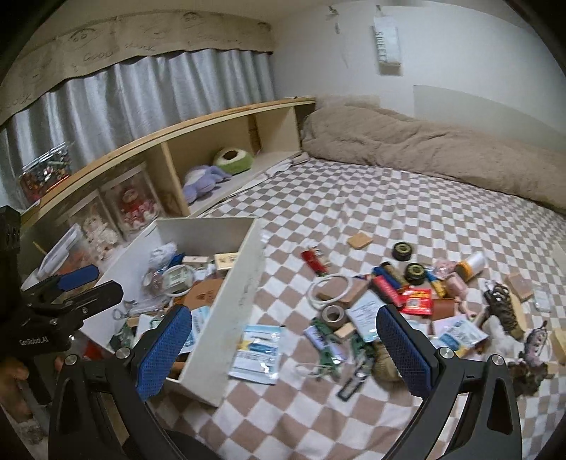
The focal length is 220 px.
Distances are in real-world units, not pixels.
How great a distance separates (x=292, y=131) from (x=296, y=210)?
594 millimetres

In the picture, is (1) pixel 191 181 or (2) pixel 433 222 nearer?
(2) pixel 433 222

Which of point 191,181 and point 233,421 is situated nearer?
point 233,421

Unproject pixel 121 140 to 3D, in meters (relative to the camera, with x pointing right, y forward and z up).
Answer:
(-0.633, 0.600, 0.400)

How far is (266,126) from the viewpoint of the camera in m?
1.060

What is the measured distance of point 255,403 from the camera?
0.765 ft

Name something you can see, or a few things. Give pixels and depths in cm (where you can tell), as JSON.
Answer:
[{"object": "box", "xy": [233, 301], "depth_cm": 29.0}, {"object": "red lighter", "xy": [313, 260], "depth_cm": 46.3}, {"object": "white cable ring", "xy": [330, 288]}, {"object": "brown tape roll", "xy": [334, 314], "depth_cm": 32.9}, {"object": "similar packet", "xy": [256, 352], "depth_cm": 29.3}]

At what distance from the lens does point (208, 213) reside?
2.191 feet

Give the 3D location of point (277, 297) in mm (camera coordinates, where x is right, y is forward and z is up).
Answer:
(-13, 394, -98)

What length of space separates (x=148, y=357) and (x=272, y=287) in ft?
1.168

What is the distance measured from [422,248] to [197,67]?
1.169 metres

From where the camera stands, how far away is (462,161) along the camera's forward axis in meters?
0.647

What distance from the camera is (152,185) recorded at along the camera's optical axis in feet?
2.004

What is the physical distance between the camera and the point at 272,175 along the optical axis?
2.834 ft

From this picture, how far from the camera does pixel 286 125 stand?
1002 millimetres

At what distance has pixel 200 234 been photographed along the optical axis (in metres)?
0.445

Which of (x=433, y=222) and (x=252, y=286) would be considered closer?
(x=252, y=286)

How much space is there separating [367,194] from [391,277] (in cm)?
37.7
